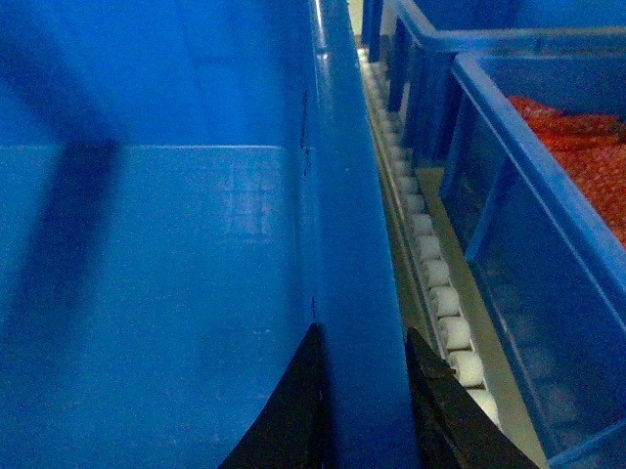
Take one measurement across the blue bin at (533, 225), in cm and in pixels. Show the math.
Actual size ≈ 33.9 cm
Endpoints: (533, 56), (533, 421)
Apparent size = 421 - 56 = 365 px
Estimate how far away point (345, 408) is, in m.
0.073
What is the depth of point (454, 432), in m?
0.067
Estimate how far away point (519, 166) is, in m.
0.261
